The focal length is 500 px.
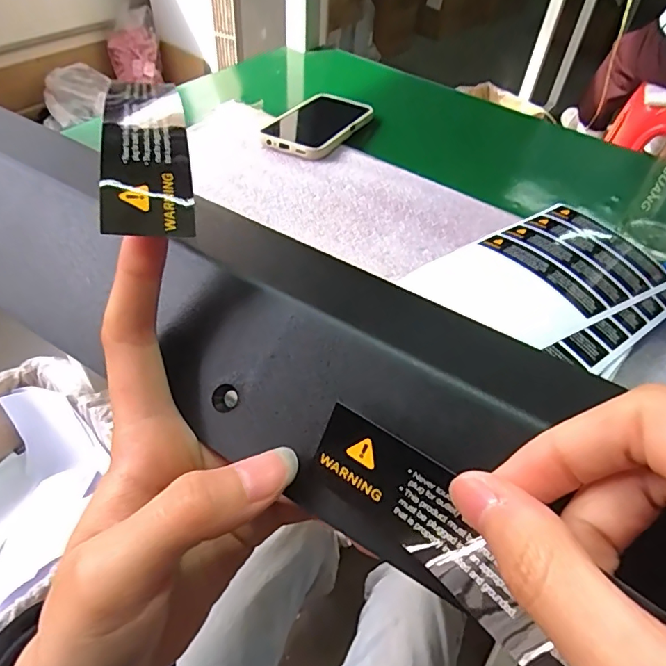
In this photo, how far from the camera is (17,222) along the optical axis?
0.191 metres

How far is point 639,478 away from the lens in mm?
107

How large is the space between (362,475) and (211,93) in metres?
0.723

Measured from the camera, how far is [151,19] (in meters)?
1.696

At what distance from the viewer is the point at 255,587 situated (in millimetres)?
502

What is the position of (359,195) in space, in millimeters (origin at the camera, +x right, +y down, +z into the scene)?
(26, -138, 497)

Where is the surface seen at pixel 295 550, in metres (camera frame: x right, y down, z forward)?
(-0.041, 0.239, 0.547)

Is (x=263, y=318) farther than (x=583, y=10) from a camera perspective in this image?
No

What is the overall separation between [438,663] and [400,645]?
0.039m

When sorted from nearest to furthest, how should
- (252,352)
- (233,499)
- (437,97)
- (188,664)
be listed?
(233,499) < (252,352) < (188,664) < (437,97)

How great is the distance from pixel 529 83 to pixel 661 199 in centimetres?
164.2

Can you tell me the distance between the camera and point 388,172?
0.527 metres

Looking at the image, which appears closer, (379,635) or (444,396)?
(444,396)

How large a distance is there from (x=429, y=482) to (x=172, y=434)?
0.246 feet

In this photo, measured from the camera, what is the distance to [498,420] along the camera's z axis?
0.132 meters

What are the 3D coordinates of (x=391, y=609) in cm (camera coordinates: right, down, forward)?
(6.2, 28.9, 52.1)

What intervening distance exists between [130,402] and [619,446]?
12.5 cm

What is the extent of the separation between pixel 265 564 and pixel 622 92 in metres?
1.856

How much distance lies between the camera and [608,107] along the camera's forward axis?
1709mm

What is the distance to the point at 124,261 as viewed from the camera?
5.47 inches

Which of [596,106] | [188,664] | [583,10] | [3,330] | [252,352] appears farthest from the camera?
[583,10]

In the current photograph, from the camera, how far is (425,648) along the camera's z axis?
480 mm

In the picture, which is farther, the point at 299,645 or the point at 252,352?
the point at 299,645
